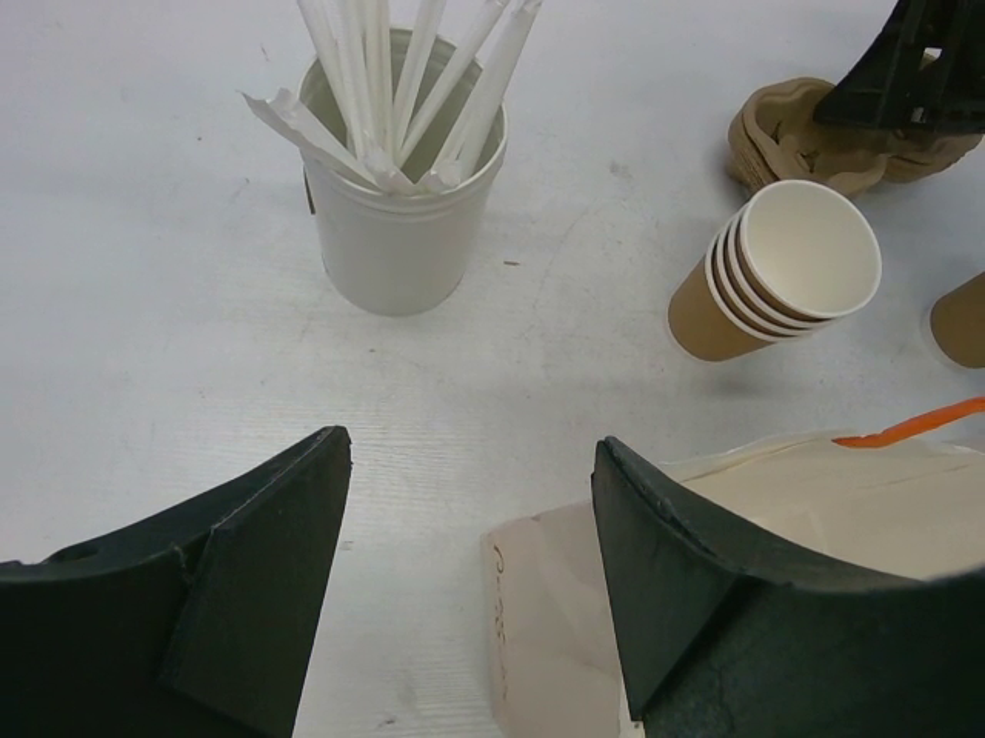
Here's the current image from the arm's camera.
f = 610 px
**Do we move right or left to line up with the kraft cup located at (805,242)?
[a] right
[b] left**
[a] right

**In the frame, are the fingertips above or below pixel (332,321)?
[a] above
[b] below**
[b] below

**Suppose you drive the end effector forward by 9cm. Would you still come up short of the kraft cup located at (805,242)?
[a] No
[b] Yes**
[b] Yes

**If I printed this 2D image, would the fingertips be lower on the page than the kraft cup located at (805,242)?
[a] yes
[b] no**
[a] yes

